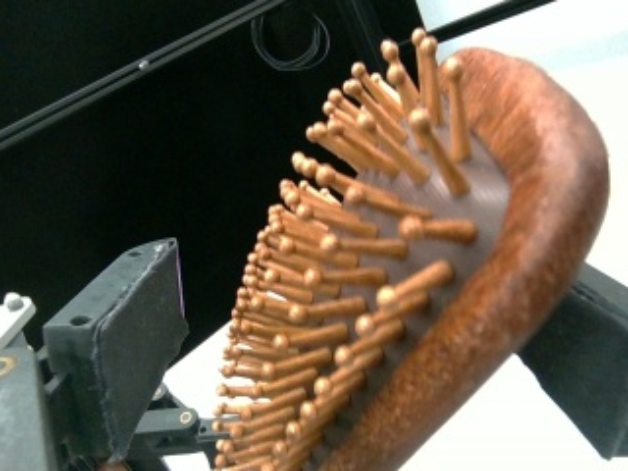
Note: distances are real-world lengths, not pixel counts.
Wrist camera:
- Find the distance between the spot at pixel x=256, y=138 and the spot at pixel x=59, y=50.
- 0.59m.
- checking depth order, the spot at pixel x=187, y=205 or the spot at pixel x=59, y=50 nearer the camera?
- The spot at pixel x=59, y=50.
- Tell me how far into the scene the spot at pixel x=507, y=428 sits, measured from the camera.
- 0.26m.
